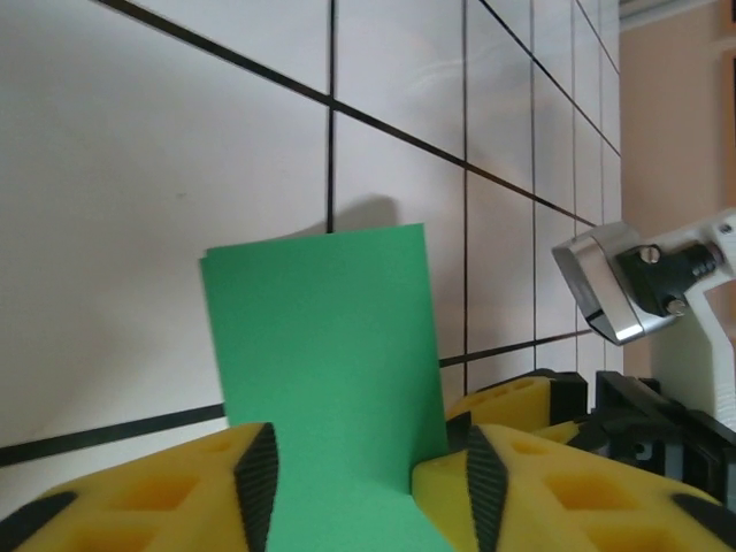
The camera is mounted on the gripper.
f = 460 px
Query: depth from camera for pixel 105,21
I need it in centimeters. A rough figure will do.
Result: It's about 10 centimeters away.
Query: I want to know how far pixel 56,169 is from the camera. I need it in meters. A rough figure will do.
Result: 0.10 meters or so.
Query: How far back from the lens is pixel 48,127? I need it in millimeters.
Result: About 95 millimeters from the camera.
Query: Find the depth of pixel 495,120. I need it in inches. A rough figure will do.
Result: Depth: 11 inches.
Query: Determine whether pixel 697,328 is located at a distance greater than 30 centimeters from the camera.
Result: No.
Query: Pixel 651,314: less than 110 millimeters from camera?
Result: No.
